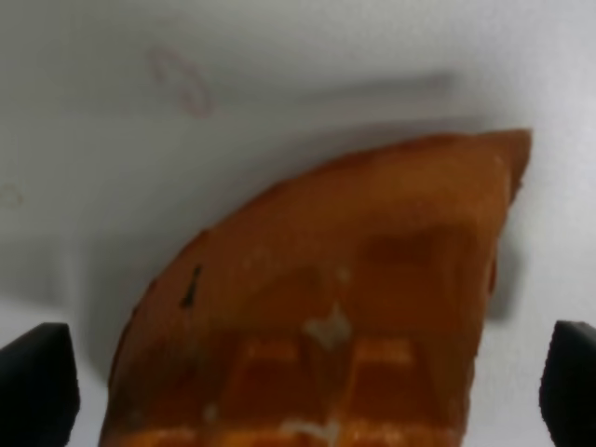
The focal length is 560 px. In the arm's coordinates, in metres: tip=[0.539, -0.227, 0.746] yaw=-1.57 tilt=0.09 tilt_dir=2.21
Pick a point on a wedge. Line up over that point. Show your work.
Wedge: at (335, 308)
Spot straight below the gripper: (317, 370)
Offset right in the image ≈ 0.003 m
Offset up in the image ≈ 0.024 m
Image right, in the arm's axes = (cos(yaw), sin(yaw)) = (cos(-1.57), sin(-1.57)) = (0.001, -1.000)
Image up, in the arm's axes = (-sin(yaw), cos(yaw)) = (1.000, 0.001)
Move = offset right * image right + offset up * image up = 0.003 * (0.001, -1.000) + 0.024 * (1.000, 0.001) = (0.024, -0.003) m
Target = tip + move = (0.539, -0.227) + (0.024, -0.003) = (0.563, -0.230) m
Length of the move = sqrt(0.024^2 + (-0.003)^2) = 0.024 m
Already lined up (within 0.02 m)? 0.024 >= 0.02, so no
